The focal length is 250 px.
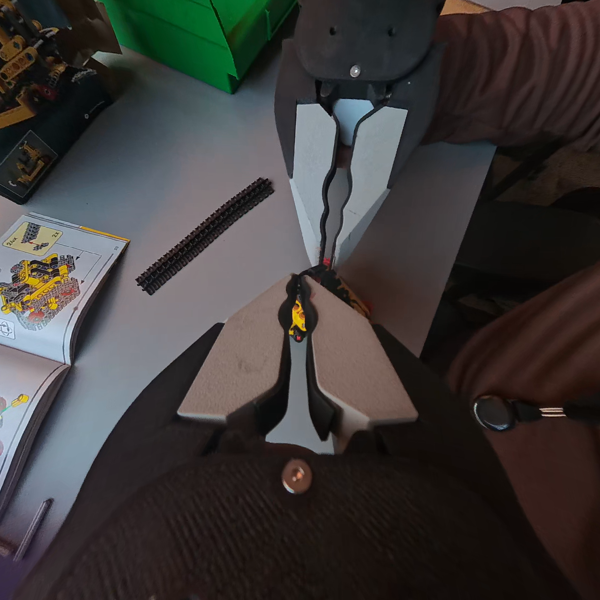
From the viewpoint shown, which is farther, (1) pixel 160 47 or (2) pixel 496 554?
(1) pixel 160 47

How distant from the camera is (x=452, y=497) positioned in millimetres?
47

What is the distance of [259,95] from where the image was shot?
0.905 feet

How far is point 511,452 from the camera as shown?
22.0 centimetres

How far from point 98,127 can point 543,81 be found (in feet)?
1.367

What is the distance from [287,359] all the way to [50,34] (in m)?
0.311

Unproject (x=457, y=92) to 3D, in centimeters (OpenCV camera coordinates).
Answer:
(13.4, -17.7, 21.5)

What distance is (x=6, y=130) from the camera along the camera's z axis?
0.201 metres

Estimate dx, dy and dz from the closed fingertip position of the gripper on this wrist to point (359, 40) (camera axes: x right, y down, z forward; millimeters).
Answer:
(32, -122, -20)

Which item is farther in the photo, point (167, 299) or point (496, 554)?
point (167, 299)

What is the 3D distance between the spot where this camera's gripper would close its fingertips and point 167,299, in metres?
0.142

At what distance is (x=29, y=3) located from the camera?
6.89 inches

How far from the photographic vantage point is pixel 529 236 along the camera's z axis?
29.8cm

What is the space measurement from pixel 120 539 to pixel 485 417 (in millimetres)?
283

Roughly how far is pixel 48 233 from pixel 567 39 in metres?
0.470

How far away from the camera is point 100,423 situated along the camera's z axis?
205 mm

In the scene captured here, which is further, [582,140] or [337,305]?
[582,140]

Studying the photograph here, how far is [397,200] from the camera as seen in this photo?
25.5 cm

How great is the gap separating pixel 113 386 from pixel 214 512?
220 millimetres

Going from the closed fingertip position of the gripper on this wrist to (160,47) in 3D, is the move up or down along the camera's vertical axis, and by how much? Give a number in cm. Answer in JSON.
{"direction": "up", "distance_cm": 24.5}

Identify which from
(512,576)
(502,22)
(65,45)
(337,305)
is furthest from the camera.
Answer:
(65,45)

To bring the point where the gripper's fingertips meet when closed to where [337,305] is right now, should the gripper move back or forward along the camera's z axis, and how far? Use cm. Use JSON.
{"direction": "back", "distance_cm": 4.7}

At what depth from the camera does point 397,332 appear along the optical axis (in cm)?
22.8

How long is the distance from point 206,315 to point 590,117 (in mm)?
397

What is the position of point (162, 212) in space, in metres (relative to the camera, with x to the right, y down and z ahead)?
(-0.133, -0.085, 0.245)

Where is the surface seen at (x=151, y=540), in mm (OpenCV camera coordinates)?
(-25, 40, 42)

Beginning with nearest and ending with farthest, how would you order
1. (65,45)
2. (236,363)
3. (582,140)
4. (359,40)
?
(236,363) → (359,40) → (65,45) → (582,140)
